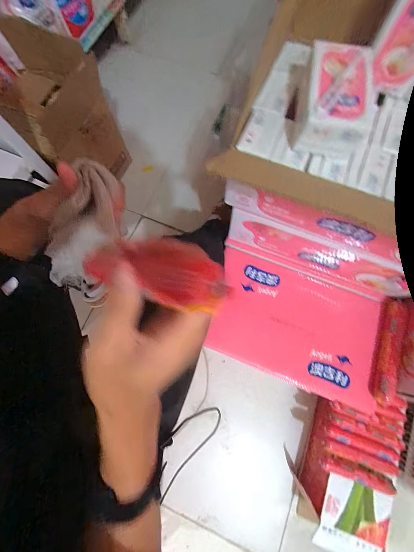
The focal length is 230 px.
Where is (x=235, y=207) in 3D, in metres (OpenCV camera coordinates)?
(0.045, -0.111, 0.372)

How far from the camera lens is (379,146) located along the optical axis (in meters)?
0.266

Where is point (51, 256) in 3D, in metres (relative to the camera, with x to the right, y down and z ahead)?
(-0.197, -0.026, 0.291)

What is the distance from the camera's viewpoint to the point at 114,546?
18.8cm

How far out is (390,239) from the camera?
11.60 inches

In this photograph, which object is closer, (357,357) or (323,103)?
(323,103)

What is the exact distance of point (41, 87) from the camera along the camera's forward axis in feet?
2.630

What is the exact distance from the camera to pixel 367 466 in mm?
558

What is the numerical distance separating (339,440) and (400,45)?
28.63 inches

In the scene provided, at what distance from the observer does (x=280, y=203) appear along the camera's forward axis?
317 mm

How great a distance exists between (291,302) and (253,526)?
0.666m

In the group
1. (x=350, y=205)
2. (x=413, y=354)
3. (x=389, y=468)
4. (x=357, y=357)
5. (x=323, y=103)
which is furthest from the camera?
(x=389, y=468)

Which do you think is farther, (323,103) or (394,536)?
(394,536)

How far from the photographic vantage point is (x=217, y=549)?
0.634 meters

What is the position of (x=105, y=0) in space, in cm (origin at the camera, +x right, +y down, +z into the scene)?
(-42.0, -113.5, 93.7)

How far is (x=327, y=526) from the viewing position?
0.540 m

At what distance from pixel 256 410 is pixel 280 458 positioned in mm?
141

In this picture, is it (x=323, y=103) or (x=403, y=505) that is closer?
(x=323, y=103)

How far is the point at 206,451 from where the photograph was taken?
0.694 metres

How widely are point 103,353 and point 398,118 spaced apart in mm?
406

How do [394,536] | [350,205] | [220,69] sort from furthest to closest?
[220,69]
[394,536]
[350,205]

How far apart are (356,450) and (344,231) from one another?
22.46 inches

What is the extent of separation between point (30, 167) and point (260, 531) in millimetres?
1194
